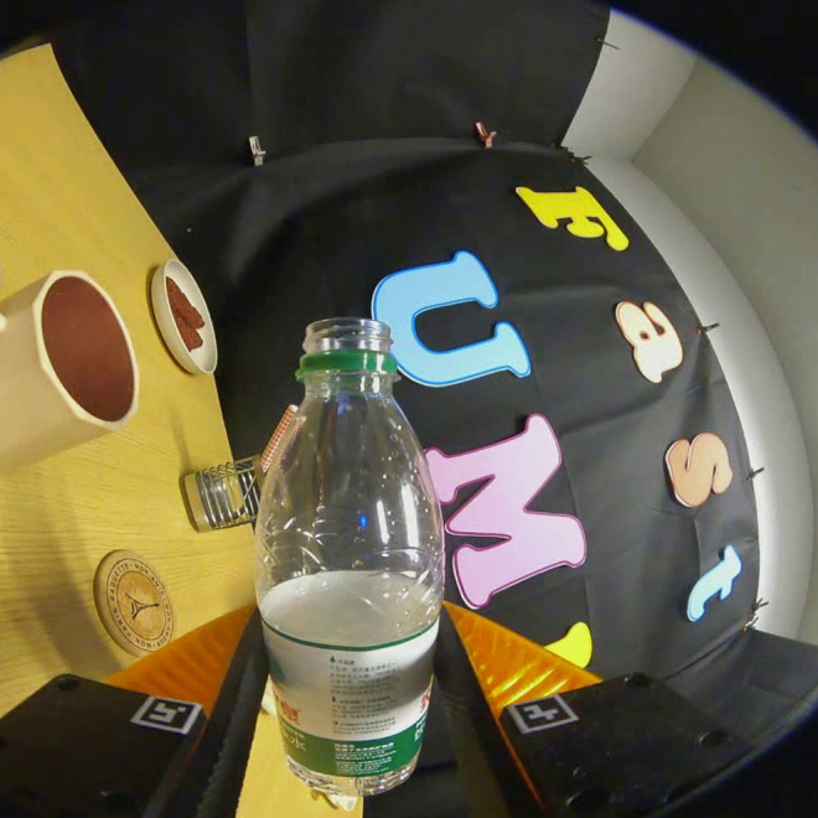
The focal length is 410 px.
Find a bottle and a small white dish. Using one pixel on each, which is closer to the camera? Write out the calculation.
Bottle: pixel (348, 508), depth ≈ 10.2 cm
Small white dish: pixel (193, 366), depth ≈ 57.9 cm
Comparison: 10.2 < 57.9
Closer: bottle
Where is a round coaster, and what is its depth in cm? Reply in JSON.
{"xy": [128, 586], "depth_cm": 25.5}
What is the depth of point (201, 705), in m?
0.066
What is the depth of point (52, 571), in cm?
19.3
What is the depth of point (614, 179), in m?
1.052
